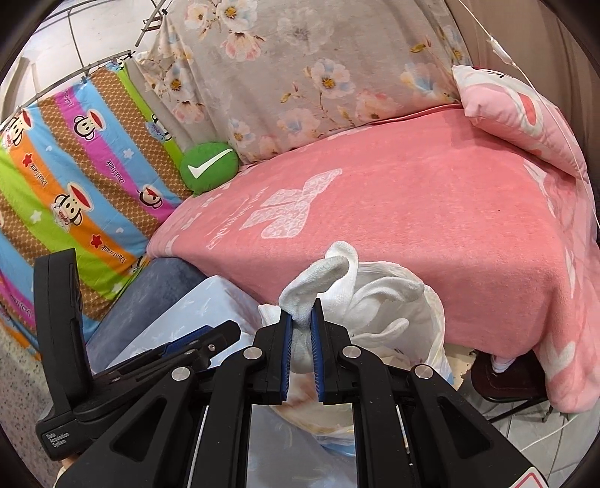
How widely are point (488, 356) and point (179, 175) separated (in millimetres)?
1537

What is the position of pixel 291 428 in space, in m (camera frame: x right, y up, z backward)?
(-0.011, -0.202, -0.212)

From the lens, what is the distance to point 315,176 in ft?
2.041

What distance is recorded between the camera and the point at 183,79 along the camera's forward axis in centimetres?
83.4

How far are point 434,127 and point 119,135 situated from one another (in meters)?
1.389

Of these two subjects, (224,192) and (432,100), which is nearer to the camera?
(432,100)

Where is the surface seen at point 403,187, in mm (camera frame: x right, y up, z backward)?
(191, 121, -395)

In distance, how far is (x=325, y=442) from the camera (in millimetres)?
214

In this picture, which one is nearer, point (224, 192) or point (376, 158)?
point (376, 158)

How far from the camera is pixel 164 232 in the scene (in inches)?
39.87

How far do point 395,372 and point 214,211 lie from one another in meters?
0.880

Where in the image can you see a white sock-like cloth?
(330, 278)

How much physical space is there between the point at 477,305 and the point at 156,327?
69.9 centimetres

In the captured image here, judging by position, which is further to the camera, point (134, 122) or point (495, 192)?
point (134, 122)

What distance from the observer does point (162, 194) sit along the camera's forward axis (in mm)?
1087

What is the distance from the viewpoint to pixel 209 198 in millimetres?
1029

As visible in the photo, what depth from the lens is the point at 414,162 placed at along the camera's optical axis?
437 millimetres

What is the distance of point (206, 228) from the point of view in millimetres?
741
